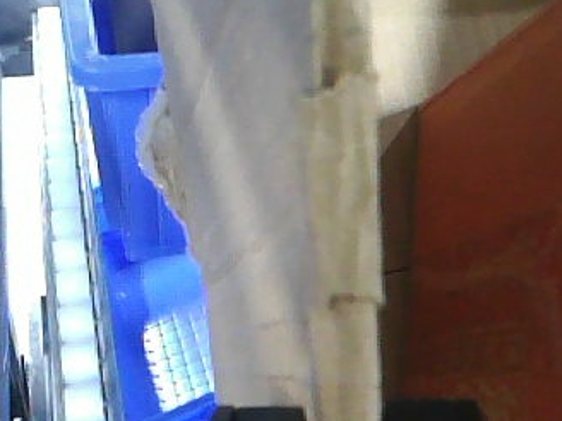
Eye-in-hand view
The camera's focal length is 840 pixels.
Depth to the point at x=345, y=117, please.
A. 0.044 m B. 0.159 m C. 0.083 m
C
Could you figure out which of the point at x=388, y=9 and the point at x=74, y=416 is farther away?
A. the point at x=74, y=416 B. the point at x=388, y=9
A
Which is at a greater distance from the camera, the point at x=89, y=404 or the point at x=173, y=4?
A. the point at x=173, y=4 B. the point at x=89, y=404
B
